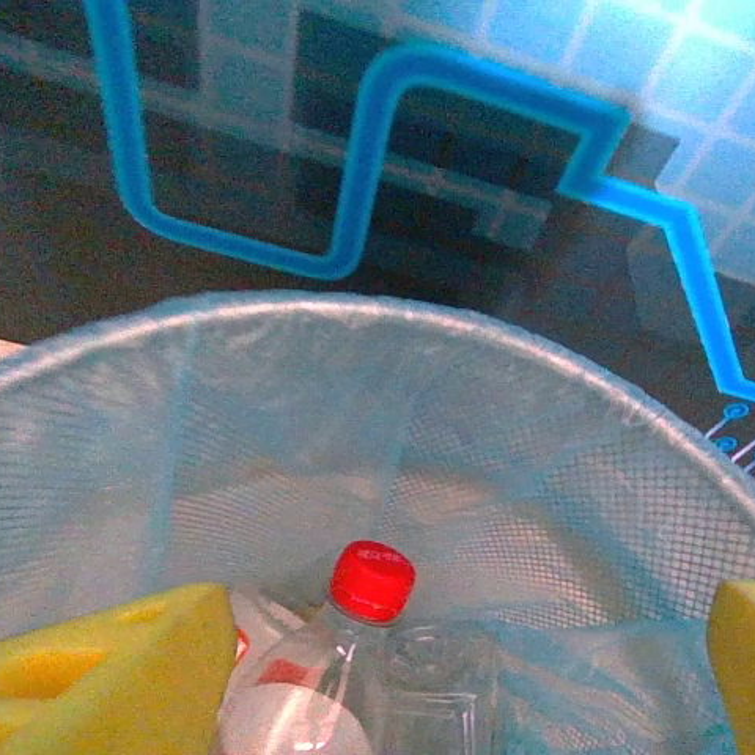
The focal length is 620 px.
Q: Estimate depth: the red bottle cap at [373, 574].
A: I'd say 223 mm.
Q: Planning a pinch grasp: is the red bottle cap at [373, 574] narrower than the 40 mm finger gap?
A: yep
